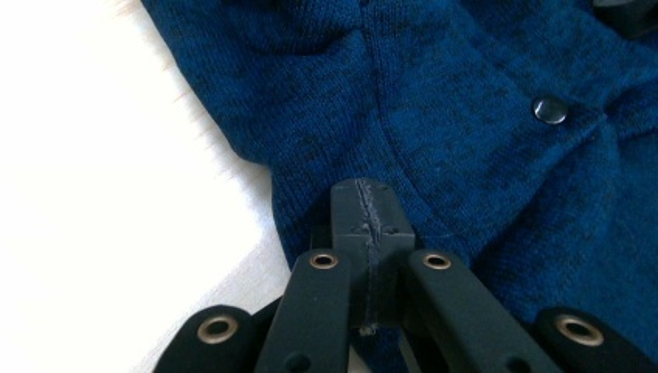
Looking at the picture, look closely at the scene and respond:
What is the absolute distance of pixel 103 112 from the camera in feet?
0.409

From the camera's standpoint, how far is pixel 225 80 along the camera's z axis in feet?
0.345

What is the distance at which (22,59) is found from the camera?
0.429ft

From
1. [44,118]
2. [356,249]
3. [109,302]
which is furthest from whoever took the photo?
[44,118]

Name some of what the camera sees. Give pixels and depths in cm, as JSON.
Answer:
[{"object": "knit", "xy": [466, 117], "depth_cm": 12.1}]

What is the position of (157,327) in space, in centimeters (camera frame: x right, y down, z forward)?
(-5.1, 4.1, 9.9)

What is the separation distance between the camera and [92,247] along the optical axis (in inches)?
4.16

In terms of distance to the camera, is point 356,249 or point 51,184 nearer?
point 356,249

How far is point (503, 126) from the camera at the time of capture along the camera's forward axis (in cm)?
12.3

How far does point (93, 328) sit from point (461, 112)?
0.451ft

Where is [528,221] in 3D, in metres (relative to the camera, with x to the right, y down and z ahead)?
(0.061, 0.011, 0.103)

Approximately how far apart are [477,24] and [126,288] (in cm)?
17.6

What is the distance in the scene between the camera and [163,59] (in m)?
0.136

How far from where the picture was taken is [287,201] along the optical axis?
0.305ft

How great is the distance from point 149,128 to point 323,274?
94 millimetres

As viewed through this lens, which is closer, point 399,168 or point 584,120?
point 399,168

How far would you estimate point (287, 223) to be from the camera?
0.306 ft
